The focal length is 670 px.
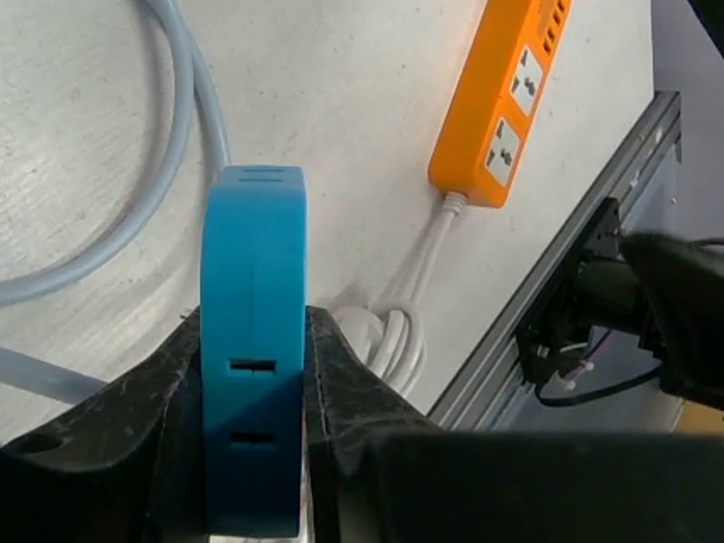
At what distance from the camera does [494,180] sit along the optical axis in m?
0.416

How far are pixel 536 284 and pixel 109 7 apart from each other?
42.2cm

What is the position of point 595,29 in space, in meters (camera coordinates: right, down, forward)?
(0.196, -0.204, 0.575)

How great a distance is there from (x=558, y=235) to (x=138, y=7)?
0.453 meters

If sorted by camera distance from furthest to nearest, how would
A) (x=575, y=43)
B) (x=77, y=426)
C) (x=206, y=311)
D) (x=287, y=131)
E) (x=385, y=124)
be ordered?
(x=575, y=43)
(x=385, y=124)
(x=287, y=131)
(x=206, y=311)
(x=77, y=426)

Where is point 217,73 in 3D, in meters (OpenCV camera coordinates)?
(-0.061, -0.083, 0.272)

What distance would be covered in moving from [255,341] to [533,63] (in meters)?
0.377

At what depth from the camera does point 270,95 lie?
0.978 feet

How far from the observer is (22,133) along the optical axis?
0.212m

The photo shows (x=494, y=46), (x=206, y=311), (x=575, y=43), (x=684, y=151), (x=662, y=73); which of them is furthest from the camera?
(x=684, y=151)

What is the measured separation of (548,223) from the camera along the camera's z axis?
0.571 meters

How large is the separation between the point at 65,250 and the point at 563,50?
432 mm

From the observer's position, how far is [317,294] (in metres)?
0.353

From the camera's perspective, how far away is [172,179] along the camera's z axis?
250 millimetres

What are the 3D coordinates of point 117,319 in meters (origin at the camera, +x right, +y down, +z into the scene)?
(-0.097, 0.019, 0.257)

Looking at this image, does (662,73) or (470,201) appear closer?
(470,201)

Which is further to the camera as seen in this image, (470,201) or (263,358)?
(470,201)

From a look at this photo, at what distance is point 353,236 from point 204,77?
0.441 feet

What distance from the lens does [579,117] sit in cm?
58.2

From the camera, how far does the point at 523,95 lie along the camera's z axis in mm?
424

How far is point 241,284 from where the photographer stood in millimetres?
101

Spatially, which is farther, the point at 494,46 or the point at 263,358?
the point at 494,46

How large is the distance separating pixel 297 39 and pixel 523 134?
18.5cm
